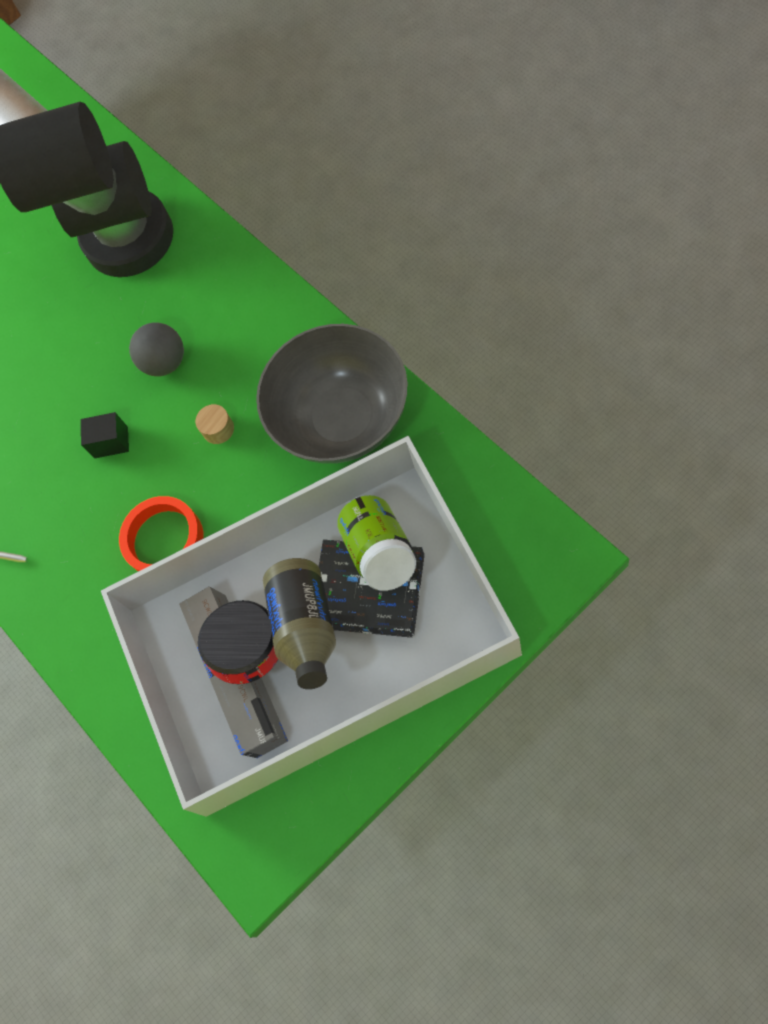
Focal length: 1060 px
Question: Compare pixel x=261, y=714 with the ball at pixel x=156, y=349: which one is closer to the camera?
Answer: Pixel x=261, y=714

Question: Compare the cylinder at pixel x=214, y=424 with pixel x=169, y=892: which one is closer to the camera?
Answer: The cylinder at pixel x=214, y=424

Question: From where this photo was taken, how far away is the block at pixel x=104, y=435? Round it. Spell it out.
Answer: One hundred twenty-eight centimetres

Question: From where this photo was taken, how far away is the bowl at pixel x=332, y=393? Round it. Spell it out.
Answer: One hundred twenty-nine centimetres

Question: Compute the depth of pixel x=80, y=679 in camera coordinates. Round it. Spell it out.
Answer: One hundred twenty-one centimetres

